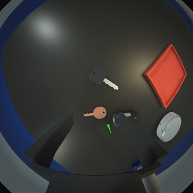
Camera distance of the can @ (168, 126)?
a. 0.049 metres
b. 0.128 metres
c. 0.031 metres
d. 0.079 metres
b
Camera distance of the bolt @ (109, 127)?
a. 0.254 metres
b. 0.162 metres
c. 0.103 metres
b
Camera distance of the battery @ (130, 115)?
a. 0.065 metres
b. 0.138 metres
b
Camera distance of the tray @ (166, 75)?
a. 0.136 metres
b. 0.229 metres
c. 0.385 metres
a
Camera distance of the key @ (97, 112)?
a. 0.089 metres
b. 0.490 metres
c. 0.157 metres
d. 0.278 metres
c
Camera distance of the spot at pixel (128, 73)?
a. 0.095 metres
b. 0.144 metres
c. 0.063 metres
d. 0.217 metres
b
how far is it the key @ (97, 112) to the bolt @ (109, 127)
a. 0.010 metres
b. 0.016 metres
c. 0.042 metres
d. 0.026 metres
c
